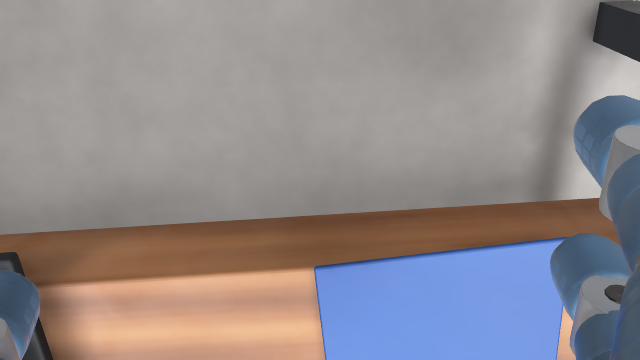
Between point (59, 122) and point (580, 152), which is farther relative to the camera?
point (59, 122)

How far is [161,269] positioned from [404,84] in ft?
2.74

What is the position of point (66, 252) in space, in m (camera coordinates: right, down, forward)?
(-0.127, 0.036, 0.277)

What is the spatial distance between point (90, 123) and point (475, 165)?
0.75m

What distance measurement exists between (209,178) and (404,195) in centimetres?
39.5

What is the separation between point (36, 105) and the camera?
1.01 m

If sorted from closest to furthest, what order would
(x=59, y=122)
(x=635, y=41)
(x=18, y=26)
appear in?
1. (x=635, y=41)
2. (x=18, y=26)
3. (x=59, y=122)

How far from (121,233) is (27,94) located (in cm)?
84.4

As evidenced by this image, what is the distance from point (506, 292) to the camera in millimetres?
267

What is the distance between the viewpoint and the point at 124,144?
1.05 m

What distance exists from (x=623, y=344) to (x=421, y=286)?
0.20 m

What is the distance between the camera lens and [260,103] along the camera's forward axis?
1032mm

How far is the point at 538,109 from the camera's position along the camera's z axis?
1070 mm

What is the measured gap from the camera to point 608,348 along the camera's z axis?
0.11 metres

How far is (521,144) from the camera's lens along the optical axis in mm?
1102

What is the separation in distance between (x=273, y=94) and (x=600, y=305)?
93.8 cm

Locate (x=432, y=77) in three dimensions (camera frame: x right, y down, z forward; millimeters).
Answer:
(209, -190, 1029)

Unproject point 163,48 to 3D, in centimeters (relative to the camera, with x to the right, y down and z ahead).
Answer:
(-27.6, -23.2, 97.6)

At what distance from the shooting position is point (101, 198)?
1.10 m

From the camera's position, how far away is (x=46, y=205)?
1.10 meters

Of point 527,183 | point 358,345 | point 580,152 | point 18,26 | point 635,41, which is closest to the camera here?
point 580,152

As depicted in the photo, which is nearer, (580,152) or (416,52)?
(580,152)

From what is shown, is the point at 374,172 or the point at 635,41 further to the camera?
the point at 374,172
